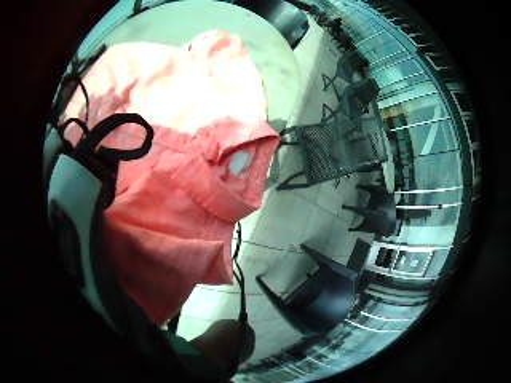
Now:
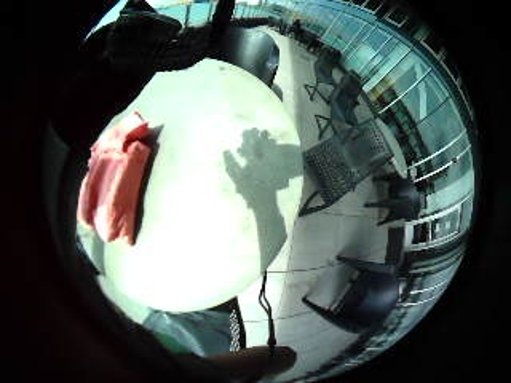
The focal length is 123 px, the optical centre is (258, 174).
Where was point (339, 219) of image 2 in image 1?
[313, 208]
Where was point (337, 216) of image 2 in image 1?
[312, 204]
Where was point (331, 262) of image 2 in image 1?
[294, 248]
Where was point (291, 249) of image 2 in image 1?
[259, 220]
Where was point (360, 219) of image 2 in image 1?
[333, 217]
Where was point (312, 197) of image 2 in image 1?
[295, 175]
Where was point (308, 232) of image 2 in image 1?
[281, 208]
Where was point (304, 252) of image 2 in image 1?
[270, 228]
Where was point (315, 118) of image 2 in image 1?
[322, 107]
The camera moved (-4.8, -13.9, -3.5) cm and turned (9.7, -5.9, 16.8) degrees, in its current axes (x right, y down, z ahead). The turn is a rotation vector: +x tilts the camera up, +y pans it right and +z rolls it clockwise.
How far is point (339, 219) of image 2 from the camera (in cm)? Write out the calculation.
In image 1: (313, 208)
Lens distortion: too large to triangulate
Depth: about 122.1 cm
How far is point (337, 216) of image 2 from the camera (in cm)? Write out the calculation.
In image 1: (312, 204)
Lens distortion: too large to triangulate
Depth: about 122.3 cm
